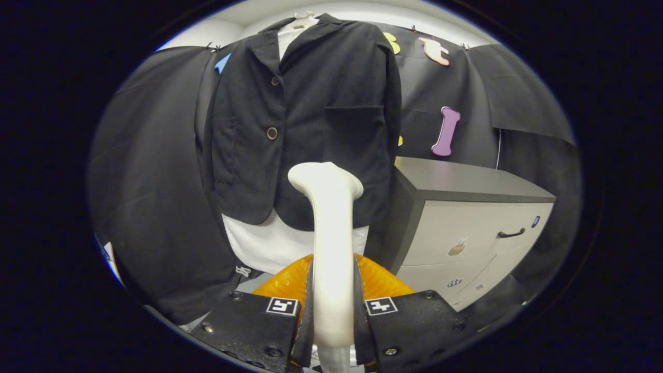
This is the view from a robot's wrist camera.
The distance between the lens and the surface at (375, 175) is 11 inches.
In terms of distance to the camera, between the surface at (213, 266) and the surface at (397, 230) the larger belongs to the surface at (213, 266).
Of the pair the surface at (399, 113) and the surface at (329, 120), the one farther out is the surface at (399, 113).
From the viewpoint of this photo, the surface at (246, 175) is 11 inches away.
